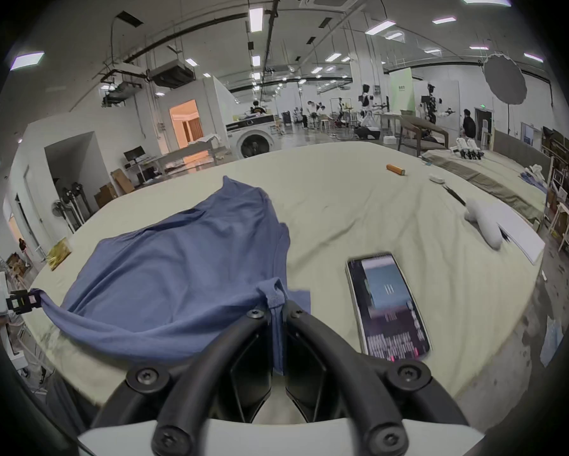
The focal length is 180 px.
Question: Is the spot at pixel x=356, y=296 or is the spot at pixel x=414, y=200 the farther one from the camera?
Answer: The spot at pixel x=414, y=200.

Question: distance camera the spot at pixel x=369, y=88
Answer: 344.7 centimeters.

Question: Tell me how far into the scene the spot at pixel x=245, y=102 sits, measured from the camera.
Answer: 642.6 centimeters.

Question: From the camera's point of view, is the spot at pixel x=347, y=299 or the spot at pixel x=367, y=164 farther away?
Answer: The spot at pixel x=367, y=164.

Question: What depth does the camera see the spot at pixel x=134, y=177 at?
Answer: 445.6 centimeters.

Question: Taking depth into account, what's the distance between the spot at pixel x=245, y=102 and the spot at pixel x=347, y=299?
Answer: 847.2 centimeters.

